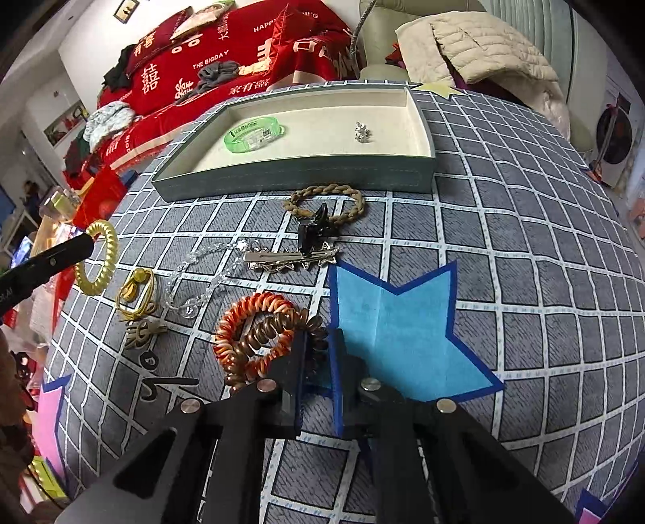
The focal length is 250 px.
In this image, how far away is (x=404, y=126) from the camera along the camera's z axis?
0.815 ft

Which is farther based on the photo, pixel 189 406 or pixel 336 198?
pixel 336 198

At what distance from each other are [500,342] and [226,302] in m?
0.181

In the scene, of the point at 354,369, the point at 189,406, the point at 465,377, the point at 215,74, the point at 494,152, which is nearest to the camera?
the point at 189,406

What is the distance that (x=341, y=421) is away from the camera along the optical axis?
67 mm

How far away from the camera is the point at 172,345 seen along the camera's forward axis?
0.503 ft

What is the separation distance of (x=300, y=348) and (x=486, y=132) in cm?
34.6

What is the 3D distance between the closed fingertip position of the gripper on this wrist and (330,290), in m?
0.039

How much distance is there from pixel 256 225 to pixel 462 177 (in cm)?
19.3

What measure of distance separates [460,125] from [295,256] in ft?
0.938

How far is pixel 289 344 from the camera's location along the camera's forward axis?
0.423 ft

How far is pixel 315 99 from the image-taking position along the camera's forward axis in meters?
0.303

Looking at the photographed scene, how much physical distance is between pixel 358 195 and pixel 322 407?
153mm

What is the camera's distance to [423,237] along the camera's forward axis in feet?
0.533

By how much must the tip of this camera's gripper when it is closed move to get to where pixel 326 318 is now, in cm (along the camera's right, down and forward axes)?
(0.5, -1.1, 1.7)

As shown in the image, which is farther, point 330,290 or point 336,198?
point 336,198

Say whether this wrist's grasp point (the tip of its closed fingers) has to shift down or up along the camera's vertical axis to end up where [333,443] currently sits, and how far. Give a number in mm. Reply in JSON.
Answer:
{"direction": "down", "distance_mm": 51}

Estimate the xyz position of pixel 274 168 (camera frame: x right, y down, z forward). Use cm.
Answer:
(-3.4, -8.9, 19.2)

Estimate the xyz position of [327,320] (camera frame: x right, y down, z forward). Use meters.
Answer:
(0.007, 0.027, 0.145)

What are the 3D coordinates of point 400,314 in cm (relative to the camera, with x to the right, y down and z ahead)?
(5.0, 2.3, 13.8)

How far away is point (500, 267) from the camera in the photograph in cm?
13.9

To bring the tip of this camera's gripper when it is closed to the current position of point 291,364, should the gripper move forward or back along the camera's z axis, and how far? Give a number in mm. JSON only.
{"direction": "back", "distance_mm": 37}

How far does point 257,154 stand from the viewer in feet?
0.845

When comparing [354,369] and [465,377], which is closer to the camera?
[354,369]

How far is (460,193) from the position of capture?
179 millimetres

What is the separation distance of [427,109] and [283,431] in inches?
15.77

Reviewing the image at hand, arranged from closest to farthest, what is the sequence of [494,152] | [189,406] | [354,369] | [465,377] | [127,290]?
[189,406], [354,369], [465,377], [127,290], [494,152]
